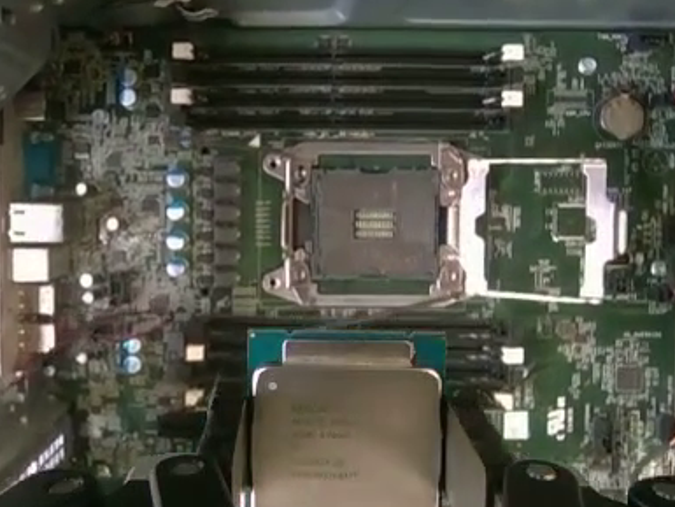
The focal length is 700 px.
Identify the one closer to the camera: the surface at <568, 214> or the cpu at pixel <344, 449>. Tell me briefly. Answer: The cpu at pixel <344, 449> is closest.
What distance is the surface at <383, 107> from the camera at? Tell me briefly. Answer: I'd say 0.322 m.
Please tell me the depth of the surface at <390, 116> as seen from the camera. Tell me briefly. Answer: About 0.322 m.
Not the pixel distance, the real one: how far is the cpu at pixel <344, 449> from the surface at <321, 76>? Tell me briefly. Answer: Approximately 0.201 m.
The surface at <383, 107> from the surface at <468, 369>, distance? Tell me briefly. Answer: About 0.128 m, straight-line.
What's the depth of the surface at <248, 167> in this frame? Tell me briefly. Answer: About 0.323 m.
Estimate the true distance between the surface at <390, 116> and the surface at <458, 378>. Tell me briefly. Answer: roughly 0.126 m
